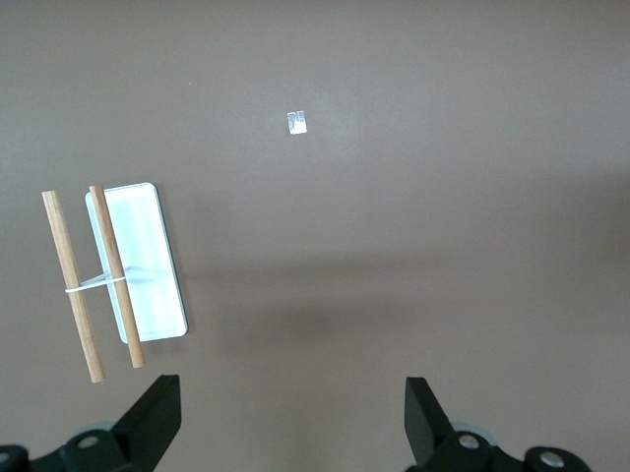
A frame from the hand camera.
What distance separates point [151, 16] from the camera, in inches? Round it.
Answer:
21 inches.
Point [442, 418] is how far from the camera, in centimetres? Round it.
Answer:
12 centimetres.
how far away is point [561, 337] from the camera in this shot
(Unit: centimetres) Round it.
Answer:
59 centimetres.
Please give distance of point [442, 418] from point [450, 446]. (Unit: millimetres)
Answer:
16 millimetres.
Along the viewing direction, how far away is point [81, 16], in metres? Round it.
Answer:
0.53 metres.
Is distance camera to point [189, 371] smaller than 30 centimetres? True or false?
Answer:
False.
